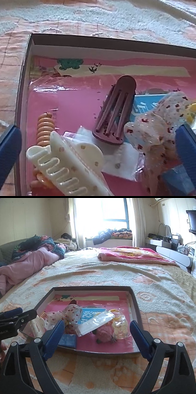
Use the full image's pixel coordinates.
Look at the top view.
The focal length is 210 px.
Prompt: Give me the depth of the maroon hair clip at pixel 116,109. A rough figure will do. Write numbers in words.
Response: Nine inches

Prompt: Check whether the width of the maroon hair clip at pixel 116,109 is under 2 inches.
Response: Yep

